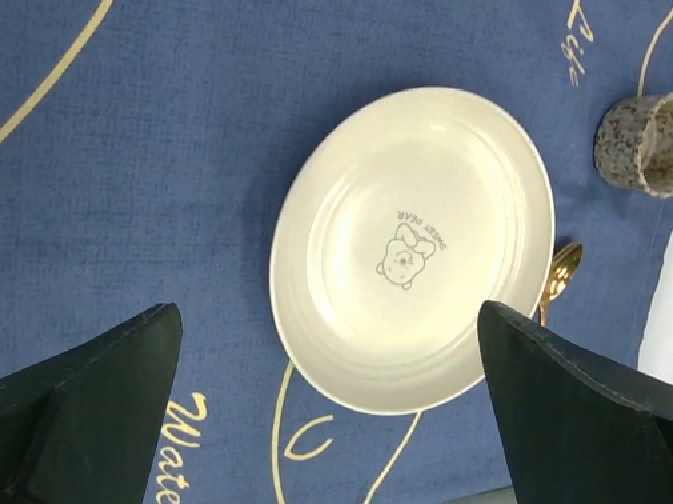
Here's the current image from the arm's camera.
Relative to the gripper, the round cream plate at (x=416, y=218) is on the right.
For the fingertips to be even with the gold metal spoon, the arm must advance 15.2 cm.
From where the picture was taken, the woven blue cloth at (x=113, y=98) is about 24.4 cm away.
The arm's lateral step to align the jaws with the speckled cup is 25.3 cm to the right.
